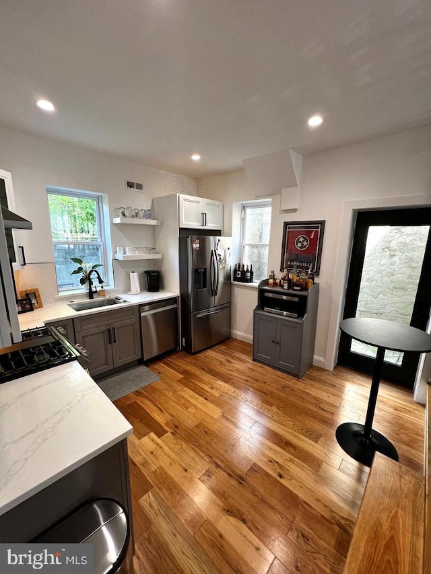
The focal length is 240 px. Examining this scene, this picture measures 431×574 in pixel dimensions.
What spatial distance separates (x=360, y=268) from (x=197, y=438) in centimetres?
259

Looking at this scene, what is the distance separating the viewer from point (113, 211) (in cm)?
327

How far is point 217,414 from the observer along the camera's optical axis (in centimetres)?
233

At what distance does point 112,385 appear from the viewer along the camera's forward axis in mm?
2770

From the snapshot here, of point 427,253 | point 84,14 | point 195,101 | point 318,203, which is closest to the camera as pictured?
point 84,14

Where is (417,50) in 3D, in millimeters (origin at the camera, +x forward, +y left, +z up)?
(1329, -1144, 1337)

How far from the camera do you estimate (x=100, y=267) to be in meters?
3.37

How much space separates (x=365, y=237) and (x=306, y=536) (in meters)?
2.78

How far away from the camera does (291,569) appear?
1.23 meters

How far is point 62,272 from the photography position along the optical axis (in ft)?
9.90

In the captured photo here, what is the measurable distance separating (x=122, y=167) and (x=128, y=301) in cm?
189

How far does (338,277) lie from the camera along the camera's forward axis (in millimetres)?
2891

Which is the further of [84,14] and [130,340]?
[130,340]

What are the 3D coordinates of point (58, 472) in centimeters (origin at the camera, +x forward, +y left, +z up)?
(82, 55, -65)

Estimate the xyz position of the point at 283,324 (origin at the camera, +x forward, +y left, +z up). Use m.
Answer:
(2.98, -0.86, -0.47)

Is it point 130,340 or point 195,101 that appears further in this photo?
point 130,340

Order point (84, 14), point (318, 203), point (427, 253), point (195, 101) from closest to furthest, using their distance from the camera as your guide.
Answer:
1. point (84, 14)
2. point (195, 101)
3. point (427, 253)
4. point (318, 203)

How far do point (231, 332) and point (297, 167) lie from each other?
272 cm

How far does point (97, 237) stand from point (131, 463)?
8.95 feet

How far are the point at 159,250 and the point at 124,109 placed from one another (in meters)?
1.99

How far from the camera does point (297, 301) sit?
2977 millimetres

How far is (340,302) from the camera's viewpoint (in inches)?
115

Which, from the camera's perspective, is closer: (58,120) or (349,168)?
(58,120)
